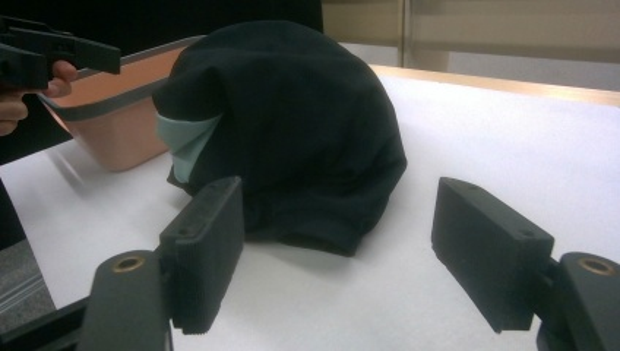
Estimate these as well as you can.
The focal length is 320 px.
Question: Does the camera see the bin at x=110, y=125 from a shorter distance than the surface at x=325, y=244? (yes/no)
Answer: No.

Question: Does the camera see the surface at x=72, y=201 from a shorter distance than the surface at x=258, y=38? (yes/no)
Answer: No.

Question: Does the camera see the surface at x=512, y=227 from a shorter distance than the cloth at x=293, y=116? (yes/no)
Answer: Yes.

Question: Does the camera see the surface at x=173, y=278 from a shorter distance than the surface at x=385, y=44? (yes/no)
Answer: Yes.

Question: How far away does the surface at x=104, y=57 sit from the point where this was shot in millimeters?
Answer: 292 mm.

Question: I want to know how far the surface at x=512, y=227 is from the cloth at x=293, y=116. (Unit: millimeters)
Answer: 180 mm.

